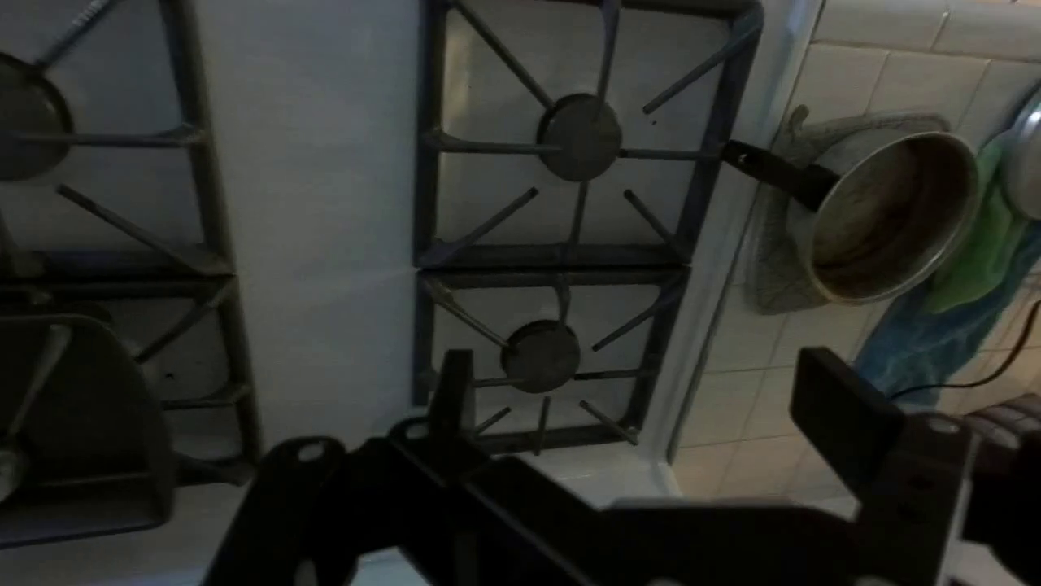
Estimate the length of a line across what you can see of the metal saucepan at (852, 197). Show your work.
Actual size ≈ 15.6 cm
Endpoints: (847, 137), (861, 304)
Apparent size = √((861 − 847)² + (304 − 137)²) = 168 px
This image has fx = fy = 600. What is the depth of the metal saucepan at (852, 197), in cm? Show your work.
Distance from the camera = focal length × actual size ÷ apparent size = 600 × 15.6 ÷ 168 = 55.7 cm
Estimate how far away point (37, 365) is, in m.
0.44
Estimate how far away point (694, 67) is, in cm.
47.6
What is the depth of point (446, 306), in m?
0.51
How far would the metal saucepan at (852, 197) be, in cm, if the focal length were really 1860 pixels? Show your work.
Distance from the camera = focal length × actual size ÷ apparent size = 1860 × 15.6 ÷ 168 = 172.7 cm
